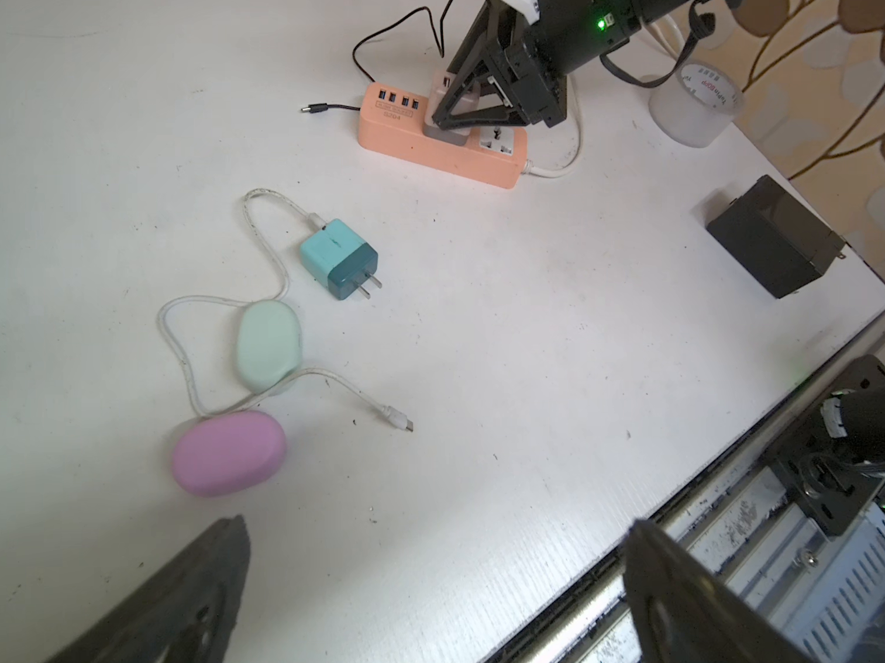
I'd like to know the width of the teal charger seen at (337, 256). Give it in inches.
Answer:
I'd estimate 1.9in.
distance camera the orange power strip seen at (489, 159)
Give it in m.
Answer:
0.359m, roughly.
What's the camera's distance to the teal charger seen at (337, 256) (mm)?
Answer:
It's about 284mm away.
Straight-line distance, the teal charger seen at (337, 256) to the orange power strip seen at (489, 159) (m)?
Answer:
Approximately 0.171m.
